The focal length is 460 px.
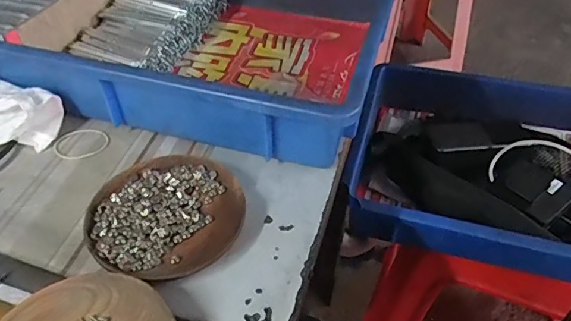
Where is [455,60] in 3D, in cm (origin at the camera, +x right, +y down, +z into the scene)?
(57.8, -33.9, 156.2)

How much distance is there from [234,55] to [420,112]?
33.3 cm

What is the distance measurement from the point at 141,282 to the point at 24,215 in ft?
0.447

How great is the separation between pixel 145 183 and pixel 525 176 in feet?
1.585

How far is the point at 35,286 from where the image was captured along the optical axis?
1.042 feet

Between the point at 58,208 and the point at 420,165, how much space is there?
1.335 feet

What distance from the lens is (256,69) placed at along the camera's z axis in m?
0.507

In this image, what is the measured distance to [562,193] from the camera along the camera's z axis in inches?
21.53

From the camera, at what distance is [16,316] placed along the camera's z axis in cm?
28.9

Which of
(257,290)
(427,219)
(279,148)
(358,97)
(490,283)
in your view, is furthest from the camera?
(490,283)

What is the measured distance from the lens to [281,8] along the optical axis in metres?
0.602

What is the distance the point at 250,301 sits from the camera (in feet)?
1.024

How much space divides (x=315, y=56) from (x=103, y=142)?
248 mm

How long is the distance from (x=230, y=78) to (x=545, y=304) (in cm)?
45.5

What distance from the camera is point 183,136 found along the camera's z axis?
42.1 centimetres

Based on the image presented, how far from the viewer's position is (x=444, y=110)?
68.8 cm

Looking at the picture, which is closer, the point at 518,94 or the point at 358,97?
the point at 358,97

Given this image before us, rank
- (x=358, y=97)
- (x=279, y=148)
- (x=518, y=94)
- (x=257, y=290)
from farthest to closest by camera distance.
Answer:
(x=518, y=94) > (x=279, y=148) > (x=358, y=97) > (x=257, y=290)

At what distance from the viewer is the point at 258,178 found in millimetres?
395

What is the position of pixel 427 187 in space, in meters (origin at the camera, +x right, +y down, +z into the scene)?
(0.174, 0.033, 0.562)

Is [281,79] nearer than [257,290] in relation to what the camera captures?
No

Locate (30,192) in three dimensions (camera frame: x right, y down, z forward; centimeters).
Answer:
(-21.1, 2.7, 38.0)

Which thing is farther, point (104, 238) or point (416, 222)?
point (416, 222)
